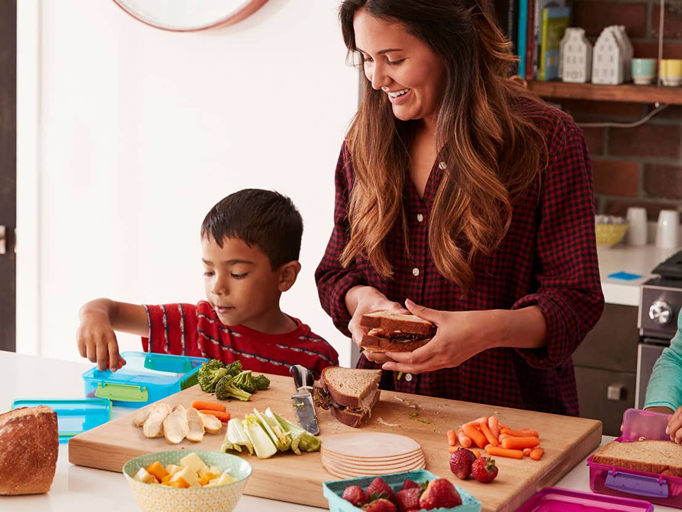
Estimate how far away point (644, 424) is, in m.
1.554
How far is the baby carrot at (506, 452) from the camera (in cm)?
145.8
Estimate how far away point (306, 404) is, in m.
1.621
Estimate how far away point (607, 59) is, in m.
3.166
